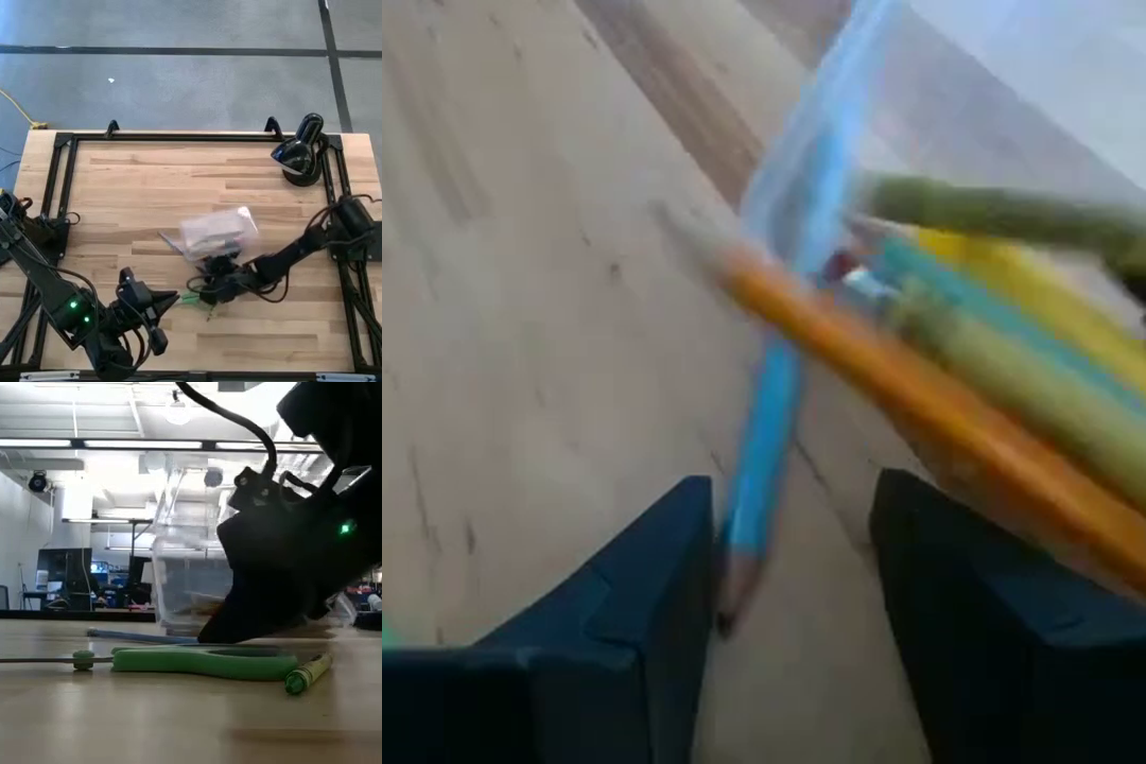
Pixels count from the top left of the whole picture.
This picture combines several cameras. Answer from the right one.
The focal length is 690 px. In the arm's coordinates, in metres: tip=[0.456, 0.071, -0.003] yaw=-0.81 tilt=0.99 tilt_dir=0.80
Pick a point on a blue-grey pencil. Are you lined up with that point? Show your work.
Blue-grey pencil: at (766, 444)
Going straight down, the gripper lands at: (796, 508)
Error right in the picture ≈ -0.005 m
Error up in the picture ≈ 0.011 m
Picture right, in the arm's axes = (cos(yaw), sin(yaw)) = (cos(-0.81), sin(-0.81)) = (0.689, -0.724)
Picture up, in the arm's axes = (-sin(yaw), cos(yaw)) = (0.724, 0.689)
Move = error right × picture right + error up × picture up = -0.005 × (0.689, -0.724) + 0.011 × (0.724, 0.689) = (0.005, 0.011) m
Goal = tip + move = (0.456, 0.071) + (0.005, 0.011) = (0.461, 0.082) m
Length of the move = √(0.005² + 0.011²) = 0.012 m
Lined up (within 0.02 m)? 0.012 < 0.02, so yes
